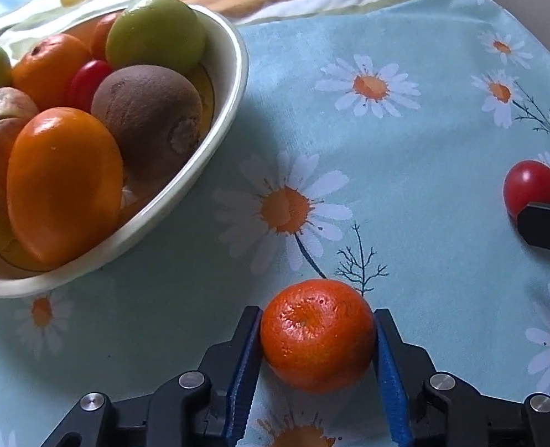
depth at pixel column 530, row 129: 0.171 meters
which farther the daisy-print cloth at column 431, row 102 vs the cream bowl at column 232, row 74: the daisy-print cloth
farther of the orange mandarin at column 317, row 342 and pixel column 104, row 398: the orange mandarin at column 317, row 342
